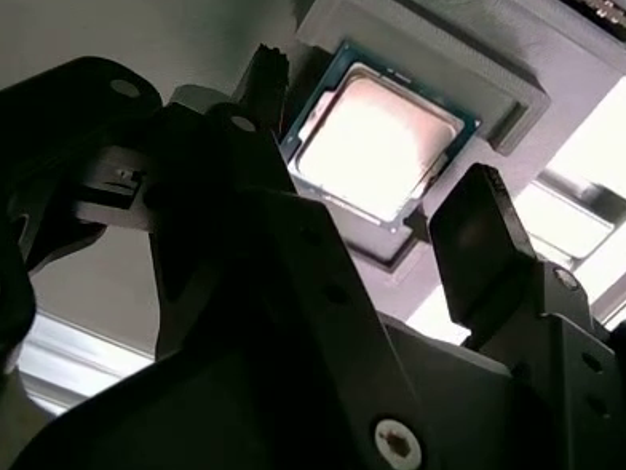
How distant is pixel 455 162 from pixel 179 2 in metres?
0.077

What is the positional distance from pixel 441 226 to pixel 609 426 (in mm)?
73

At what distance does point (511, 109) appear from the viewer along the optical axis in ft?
0.468

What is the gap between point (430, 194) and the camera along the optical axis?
0.165 meters

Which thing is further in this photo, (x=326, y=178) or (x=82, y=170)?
(x=326, y=178)

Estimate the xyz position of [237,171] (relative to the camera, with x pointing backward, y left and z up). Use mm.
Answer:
(-100, 12, 10)

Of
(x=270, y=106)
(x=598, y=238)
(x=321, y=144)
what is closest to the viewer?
(x=270, y=106)

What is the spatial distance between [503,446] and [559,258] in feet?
0.402

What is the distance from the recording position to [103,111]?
3.84 inches

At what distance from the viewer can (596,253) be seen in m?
0.188

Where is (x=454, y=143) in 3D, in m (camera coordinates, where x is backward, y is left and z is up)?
(-0.145, -0.033, 0.021)

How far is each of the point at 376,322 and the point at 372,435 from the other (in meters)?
0.018

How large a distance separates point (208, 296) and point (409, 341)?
31mm

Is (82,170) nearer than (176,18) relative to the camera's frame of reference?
Yes

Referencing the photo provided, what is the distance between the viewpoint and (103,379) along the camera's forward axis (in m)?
0.227

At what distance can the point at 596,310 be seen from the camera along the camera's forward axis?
202mm

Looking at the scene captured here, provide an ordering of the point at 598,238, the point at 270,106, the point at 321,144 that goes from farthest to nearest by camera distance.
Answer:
the point at 598,238
the point at 321,144
the point at 270,106

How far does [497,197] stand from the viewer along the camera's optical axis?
0.448 ft

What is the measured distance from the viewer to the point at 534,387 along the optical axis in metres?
0.091

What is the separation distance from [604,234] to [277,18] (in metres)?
0.114

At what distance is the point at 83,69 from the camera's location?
0.103 m

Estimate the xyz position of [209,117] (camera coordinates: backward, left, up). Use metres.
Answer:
(-0.114, 0.019, 0.021)

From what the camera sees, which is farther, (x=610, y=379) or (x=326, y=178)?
(x=326, y=178)
